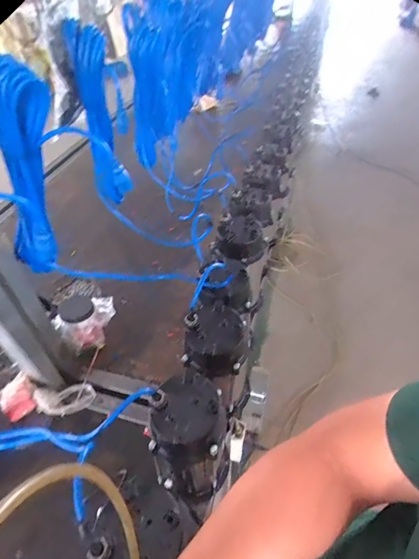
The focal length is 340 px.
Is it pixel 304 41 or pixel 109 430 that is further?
pixel 304 41

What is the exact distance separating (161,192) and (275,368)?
1379mm

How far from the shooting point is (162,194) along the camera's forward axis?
1.03m

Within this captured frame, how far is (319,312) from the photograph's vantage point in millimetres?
1950

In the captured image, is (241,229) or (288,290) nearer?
(241,229)

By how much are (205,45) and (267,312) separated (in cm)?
141.5

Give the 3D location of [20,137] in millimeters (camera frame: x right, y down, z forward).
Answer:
(-272, -205, 487)

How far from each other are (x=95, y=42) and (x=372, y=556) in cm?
78.1

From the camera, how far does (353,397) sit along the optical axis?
4.917 ft

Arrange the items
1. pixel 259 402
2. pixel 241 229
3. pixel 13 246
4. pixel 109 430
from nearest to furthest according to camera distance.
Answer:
pixel 13 246, pixel 109 430, pixel 241 229, pixel 259 402

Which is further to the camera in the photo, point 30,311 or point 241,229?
point 241,229

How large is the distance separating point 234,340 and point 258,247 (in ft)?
1.03

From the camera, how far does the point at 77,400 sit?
0.77 metres

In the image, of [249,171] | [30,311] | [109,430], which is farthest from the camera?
[249,171]

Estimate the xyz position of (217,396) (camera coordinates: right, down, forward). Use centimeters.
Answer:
(1.2, 18.9, 54.5)

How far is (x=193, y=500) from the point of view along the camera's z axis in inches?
25.39

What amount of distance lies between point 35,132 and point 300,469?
0.56 meters

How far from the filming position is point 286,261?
2290mm

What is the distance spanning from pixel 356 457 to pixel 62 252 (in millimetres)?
1067

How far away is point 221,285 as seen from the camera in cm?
67.5

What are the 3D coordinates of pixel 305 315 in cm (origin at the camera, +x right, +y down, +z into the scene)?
(56.7, 21.4, 198.2)

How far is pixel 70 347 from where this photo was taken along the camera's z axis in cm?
85.6
